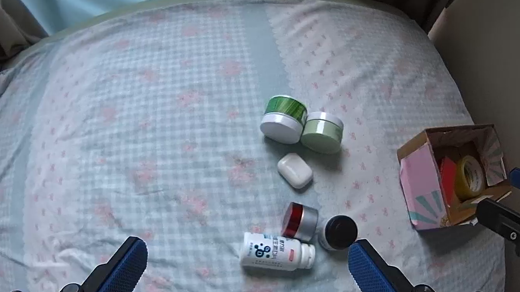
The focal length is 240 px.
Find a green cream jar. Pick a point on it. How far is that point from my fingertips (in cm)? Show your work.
Where the fingertips would meet: pixel (248, 234), depth ≈ 13.1 cm
Green cream jar: pixel (322, 133), depth ≈ 35.4 cm
Ahead = object depth - fingertip depth = 35.4 - 13.1 = 22.3 cm
Right of the fingertips ≈ 11.5 cm
Down from the fingertips ≈ -9.5 cm
Straight-line distance = sqrt(ahead^2 + right^2 + down^2) = sqrt(22.3^2 + 11.5^2 + (-9.5)^2) = 26.8 cm
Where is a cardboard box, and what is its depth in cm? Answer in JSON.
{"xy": [430, 210], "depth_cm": 32.5}
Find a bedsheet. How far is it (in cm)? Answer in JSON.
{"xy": [120, 128], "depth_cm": 40.3}
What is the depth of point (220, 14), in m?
0.504
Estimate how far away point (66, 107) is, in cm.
41.2
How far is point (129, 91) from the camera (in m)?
0.428
